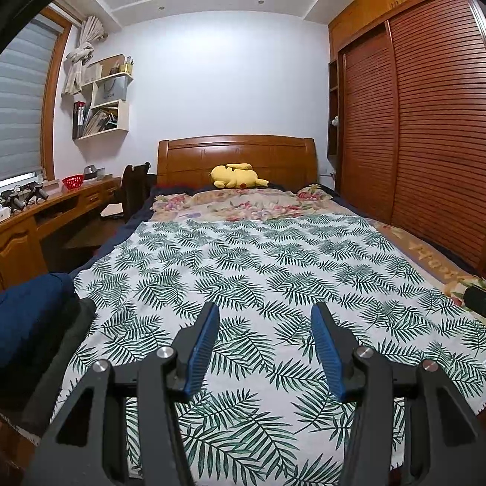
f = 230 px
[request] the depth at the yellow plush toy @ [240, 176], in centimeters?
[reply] 175.3 cm
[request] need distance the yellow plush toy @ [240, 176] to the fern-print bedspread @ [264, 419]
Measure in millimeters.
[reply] 1712 mm
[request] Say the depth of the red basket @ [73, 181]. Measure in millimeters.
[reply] 1300 mm
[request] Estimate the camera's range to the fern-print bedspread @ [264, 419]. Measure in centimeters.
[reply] 26.8 cm
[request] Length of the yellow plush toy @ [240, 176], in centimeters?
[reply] 37.1 cm
